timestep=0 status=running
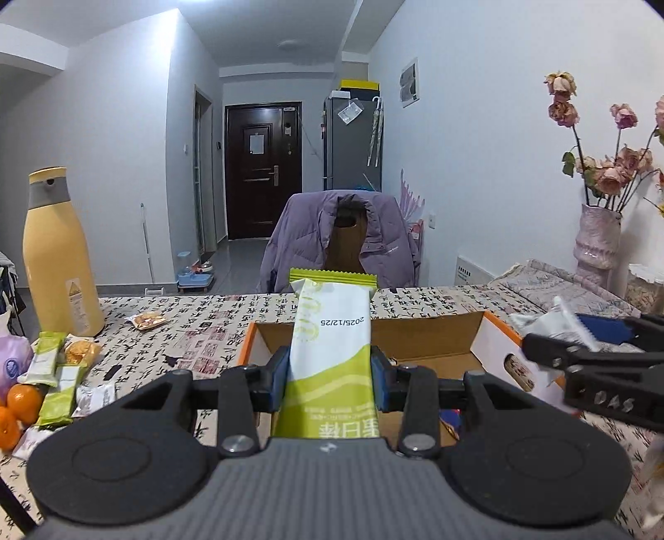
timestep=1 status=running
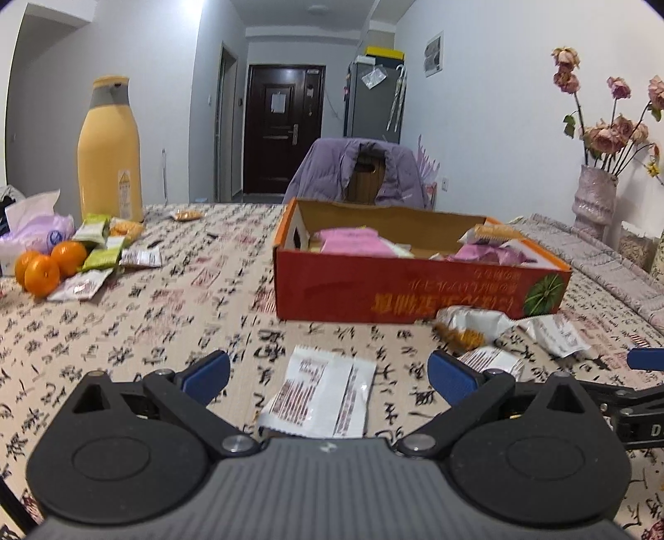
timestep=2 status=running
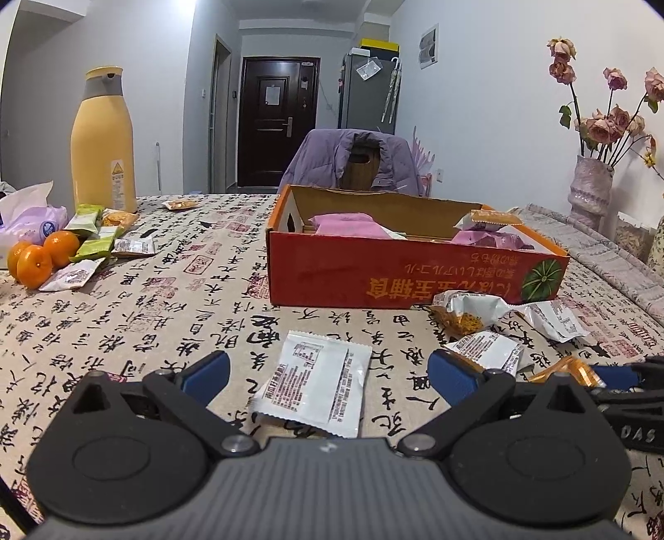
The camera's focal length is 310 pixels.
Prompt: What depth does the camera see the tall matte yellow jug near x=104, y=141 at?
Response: 1.3 ft.

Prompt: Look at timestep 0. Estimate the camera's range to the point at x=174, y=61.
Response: 6.6 ft.

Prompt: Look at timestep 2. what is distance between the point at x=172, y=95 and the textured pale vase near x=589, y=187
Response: 9.4 ft.

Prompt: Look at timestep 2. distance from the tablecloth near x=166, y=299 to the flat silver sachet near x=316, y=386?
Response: 0.6 ft.

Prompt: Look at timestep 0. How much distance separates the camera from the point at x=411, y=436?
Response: 0.2 ft.

